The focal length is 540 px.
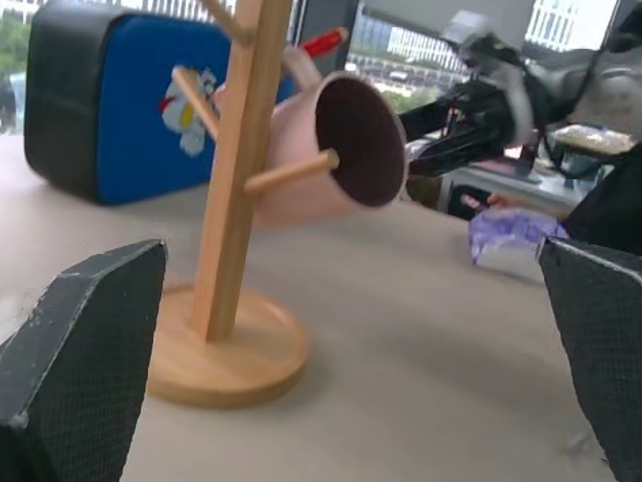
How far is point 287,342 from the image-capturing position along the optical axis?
324 millimetres

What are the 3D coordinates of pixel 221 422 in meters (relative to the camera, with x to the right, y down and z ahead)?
(-0.048, 0.088, 0.262)

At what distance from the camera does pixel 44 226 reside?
42.3cm

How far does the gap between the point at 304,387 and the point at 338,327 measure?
0.078m

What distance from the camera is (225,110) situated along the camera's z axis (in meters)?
0.258

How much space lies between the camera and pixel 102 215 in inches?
18.75

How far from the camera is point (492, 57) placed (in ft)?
1.394

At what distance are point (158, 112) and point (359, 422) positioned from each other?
1.150 ft

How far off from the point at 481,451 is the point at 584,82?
293 mm

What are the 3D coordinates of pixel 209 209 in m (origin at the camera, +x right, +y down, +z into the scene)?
(-0.057, -0.016, 0.276)

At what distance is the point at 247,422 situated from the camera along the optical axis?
26.6 centimetres

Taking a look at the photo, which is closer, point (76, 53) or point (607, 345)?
point (607, 345)

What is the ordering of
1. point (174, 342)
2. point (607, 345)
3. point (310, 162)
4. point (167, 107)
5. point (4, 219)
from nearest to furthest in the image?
1. point (607, 345)
2. point (310, 162)
3. point (174, 342)
4. point (4, 219)
5. point (167, 107)

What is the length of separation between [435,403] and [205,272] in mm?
154

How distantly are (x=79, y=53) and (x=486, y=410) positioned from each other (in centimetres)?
41.7

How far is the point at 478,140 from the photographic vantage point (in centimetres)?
43.4

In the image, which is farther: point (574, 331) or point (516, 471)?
point (516, 471)

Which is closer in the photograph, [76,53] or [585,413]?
[585,413]

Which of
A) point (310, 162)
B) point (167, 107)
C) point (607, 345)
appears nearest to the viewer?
point (607, 345)

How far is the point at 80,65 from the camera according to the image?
444 millimetres

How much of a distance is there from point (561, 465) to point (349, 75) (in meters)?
0.242

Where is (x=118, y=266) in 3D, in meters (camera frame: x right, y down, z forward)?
(-0.028, 0.004, 0.074)

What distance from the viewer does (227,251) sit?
282 mm
